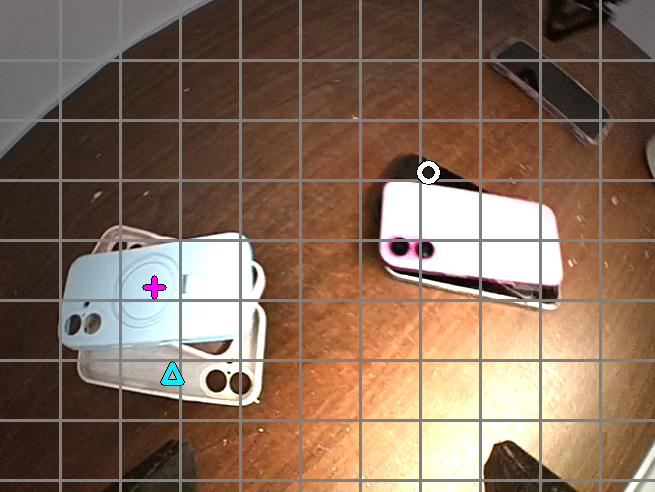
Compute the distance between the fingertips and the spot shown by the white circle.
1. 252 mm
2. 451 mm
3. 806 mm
1
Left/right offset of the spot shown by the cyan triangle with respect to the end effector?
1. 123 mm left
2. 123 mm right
1
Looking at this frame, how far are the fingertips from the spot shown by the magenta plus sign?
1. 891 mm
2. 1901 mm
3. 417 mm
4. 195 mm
4
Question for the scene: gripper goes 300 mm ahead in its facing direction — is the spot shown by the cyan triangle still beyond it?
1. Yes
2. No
2
